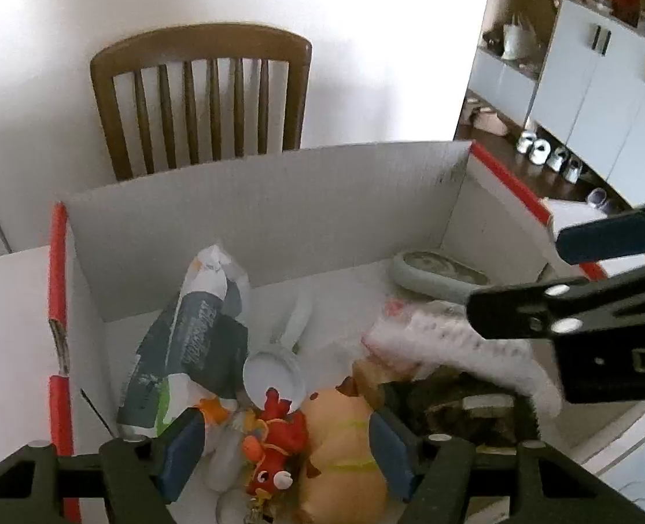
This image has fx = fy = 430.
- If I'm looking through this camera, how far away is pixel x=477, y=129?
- 2447 mm
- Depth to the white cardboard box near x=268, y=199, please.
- 263 mm
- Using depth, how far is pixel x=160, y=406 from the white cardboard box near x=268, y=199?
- 139 mm
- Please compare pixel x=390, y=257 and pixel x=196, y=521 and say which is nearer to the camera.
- pixel x=196, y=521
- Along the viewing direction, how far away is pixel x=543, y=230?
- 247 mm
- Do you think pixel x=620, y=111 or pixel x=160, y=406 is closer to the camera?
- pixel x=160, y=406
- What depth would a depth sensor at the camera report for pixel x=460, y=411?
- 188 mm
